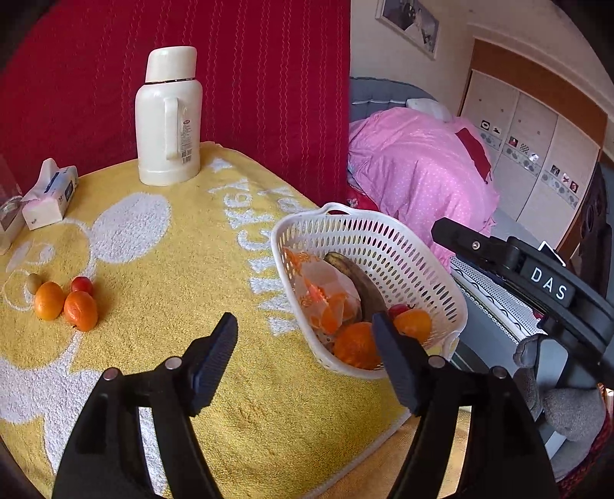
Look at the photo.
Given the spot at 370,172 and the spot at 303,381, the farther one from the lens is the spot at 370,172.
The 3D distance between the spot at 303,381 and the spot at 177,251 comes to 200 millimeters.
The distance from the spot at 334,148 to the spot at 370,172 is 245 millimeters.
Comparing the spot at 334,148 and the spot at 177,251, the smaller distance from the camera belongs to the spot at 177,251.
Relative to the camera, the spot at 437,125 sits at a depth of 1130 millimeters.
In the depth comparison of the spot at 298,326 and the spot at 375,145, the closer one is the spot at 298,326.
